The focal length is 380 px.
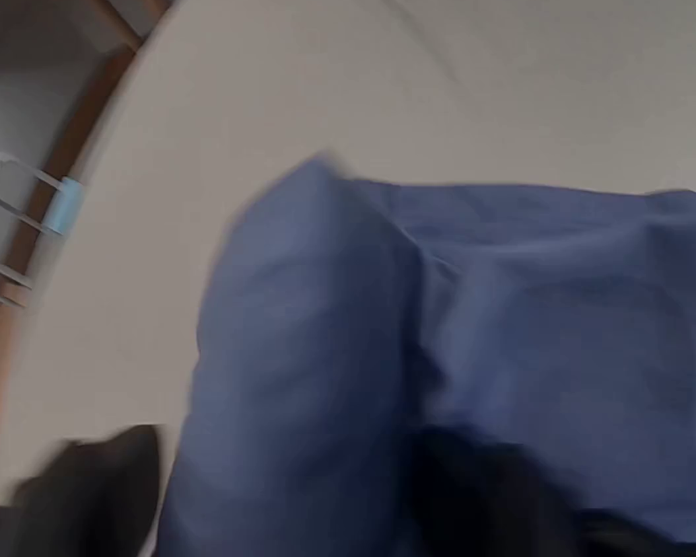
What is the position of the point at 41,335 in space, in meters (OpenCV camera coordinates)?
(-0.238, 0.048, 0.226)

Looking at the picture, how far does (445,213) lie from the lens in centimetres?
17.1

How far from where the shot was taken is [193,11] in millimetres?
334

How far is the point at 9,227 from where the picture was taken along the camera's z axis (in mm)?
1025

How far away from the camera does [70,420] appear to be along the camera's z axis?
19.1cm

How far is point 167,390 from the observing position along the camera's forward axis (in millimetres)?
180

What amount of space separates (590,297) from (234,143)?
222mm

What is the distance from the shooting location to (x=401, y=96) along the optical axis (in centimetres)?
20.1

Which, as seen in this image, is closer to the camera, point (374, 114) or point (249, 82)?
point (374, 114)

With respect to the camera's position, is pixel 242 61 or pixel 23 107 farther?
pixel 23 107

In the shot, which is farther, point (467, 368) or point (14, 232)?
point (14, 232)

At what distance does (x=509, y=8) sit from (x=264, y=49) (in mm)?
190

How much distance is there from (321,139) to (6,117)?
5.130 feet

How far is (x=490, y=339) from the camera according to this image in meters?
0.155

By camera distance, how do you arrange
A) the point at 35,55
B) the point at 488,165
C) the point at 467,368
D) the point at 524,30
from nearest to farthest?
1. the point at 467,368
2. the point at 488,165
3. the point at 524,30
4. the point at 35,55

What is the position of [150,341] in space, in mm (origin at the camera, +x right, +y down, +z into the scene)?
(-113, 37, 194)

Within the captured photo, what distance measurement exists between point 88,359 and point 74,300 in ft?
0.177

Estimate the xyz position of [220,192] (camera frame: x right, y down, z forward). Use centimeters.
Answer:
(-7.6, -5.2, 21.4)

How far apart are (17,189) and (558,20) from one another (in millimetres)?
1695

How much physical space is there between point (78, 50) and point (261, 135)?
1.777 m

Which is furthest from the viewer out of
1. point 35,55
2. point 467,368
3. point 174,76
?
point 35,55

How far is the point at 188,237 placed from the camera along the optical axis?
21.0 centimetres

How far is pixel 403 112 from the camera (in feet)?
0.645
